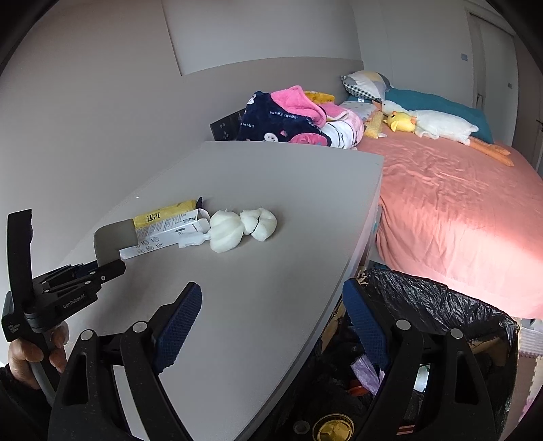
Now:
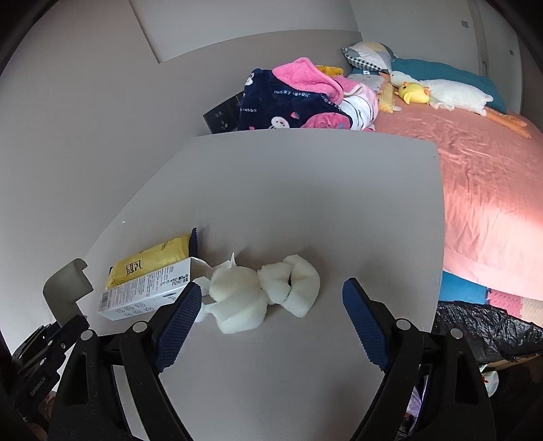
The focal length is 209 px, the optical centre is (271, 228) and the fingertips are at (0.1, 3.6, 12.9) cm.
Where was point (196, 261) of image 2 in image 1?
[202, 211]
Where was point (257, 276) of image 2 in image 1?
[239, 216]
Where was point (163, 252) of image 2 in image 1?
[177, 208]
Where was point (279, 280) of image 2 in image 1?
[251, 217]
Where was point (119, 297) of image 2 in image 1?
[138, 235]
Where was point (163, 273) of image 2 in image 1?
[177, 217]
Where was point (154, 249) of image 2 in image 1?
[170, 207]
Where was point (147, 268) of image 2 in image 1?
[164, 217]
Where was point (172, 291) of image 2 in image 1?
[182, 227]
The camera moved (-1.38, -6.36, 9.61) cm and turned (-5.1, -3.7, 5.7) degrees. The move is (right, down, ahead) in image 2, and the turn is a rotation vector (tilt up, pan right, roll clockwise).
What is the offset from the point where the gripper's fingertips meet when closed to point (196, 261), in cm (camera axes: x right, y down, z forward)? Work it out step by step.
In image 1: (202, 211)
Lens distortion: small
Without the rotation = (202, 211) rotated by (5.1, 3.7, -5.7) degrees = (214, 199)
Shift in y = 199 - 261 = -62 px
Pixels from centre = 199 - 228 = -29 px
Depth = (focal length · move down - pixels from centre · move ahead) / shift = (209 · (-6.36) - (-29) · 9.61) / (-62) = (-1329.24 - (-278.69)) / (-62) = -1050.55 / (-62) = 16.9 cm
Right of the camera ≈ -6.5 cm
Down from the camera ≈ 2.8 cm
From the fingertips = (right, down, depth) - fingertips = (-6.5, 2.8, 16.9) - (0.1, 3.6, 12.9) = (-6.6, -0.8, 4.0) cm
Would the fingertips close on that exact spot? no
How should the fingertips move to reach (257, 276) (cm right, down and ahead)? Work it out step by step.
In image 1: (239, 216)
Lens distortion: small
Without the rotation = (239, 216) rotated by (5.1, 3.7, -5.7) degrees = (251, 200)
Shift in y = 200 - 276 = -76 px
Pixels from centre = 200 - 228 = -28 px
Depth = (focal length · move down - pixels from centre · move ahead) / shift = (209 · (-6.36) - (-28) · 9.61) / (-76) = (-1329.24 - (-269.08)) / (-76) = -1060.16 / (-76) = 13.9 cm
Right of the camera = (x - centre x) · depth / focal length = (257 - 271) · 13.9 / 209 = -0.9 cm
Down from the camera = (y - centre y) · depth / focal length = (276 - 228) · 13.9 / 209 = 3.2 cm
From the fingertips = (right, down, depth) - fingertips = (-0.9, 3.2, 13.9) - (0.1, 3.6, 12.9) = (-1.0, -0.4, 1.0) cm
Would the fingertips close on that exact spot? maybe
